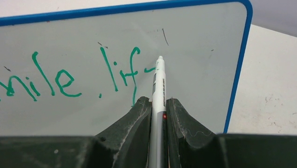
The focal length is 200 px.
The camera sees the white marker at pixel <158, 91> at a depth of 14.2 centimetres.
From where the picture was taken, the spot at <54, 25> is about 16.6 centimetres away.
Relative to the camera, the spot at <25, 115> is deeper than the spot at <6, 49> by 5.2 centimetres.
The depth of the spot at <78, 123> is 24.7 centimetres.
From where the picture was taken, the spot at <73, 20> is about 16.6 centimetres away.
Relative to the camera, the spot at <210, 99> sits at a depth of 25.1 centimetres.
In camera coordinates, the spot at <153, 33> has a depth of 18.3 centimetres.
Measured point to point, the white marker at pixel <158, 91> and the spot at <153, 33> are 6.6 centimetres apart.
